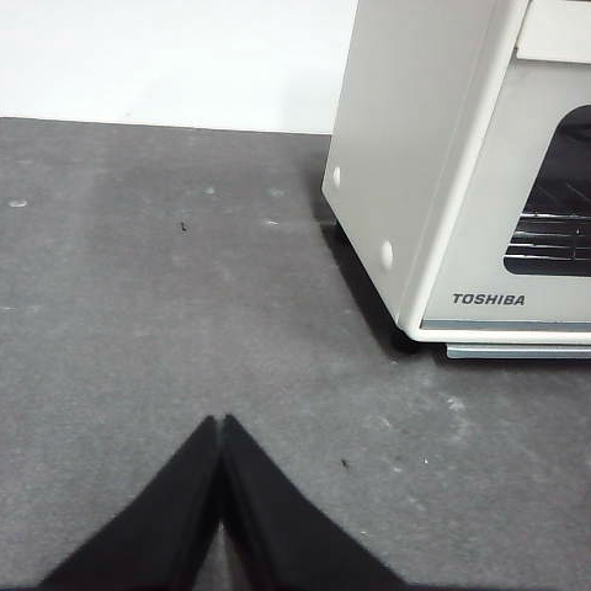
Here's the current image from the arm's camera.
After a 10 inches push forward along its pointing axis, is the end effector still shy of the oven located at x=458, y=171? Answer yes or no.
no
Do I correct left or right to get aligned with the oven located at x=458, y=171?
right
